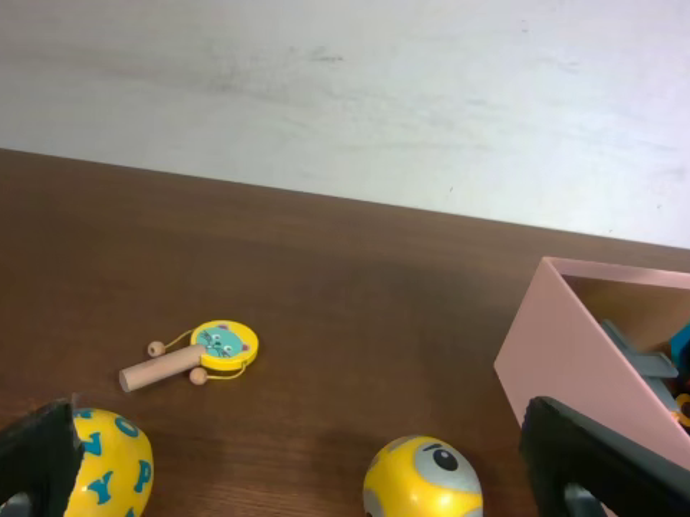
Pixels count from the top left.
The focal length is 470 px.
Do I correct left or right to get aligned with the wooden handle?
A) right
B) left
B
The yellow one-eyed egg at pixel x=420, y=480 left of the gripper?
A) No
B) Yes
A
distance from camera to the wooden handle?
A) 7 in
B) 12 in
B
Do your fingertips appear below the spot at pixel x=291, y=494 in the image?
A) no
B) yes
A
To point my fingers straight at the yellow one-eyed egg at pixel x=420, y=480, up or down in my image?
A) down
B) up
A
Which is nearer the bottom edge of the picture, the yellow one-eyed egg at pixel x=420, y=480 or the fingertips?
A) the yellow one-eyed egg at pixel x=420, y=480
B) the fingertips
A
